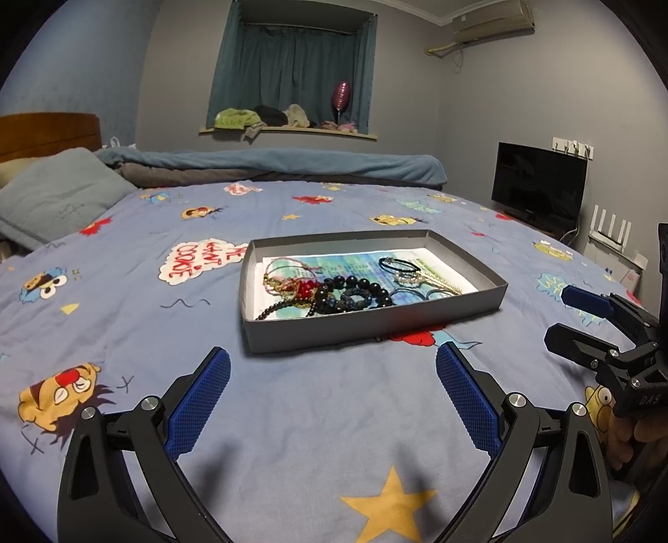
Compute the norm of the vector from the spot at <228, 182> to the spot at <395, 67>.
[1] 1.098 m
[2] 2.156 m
2

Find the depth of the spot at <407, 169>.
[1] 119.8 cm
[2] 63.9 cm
1

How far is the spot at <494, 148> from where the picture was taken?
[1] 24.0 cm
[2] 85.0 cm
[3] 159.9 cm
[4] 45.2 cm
3

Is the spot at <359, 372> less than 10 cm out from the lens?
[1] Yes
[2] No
2

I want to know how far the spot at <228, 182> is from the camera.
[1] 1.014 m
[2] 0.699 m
1

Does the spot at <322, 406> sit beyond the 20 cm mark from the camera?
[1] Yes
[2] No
2

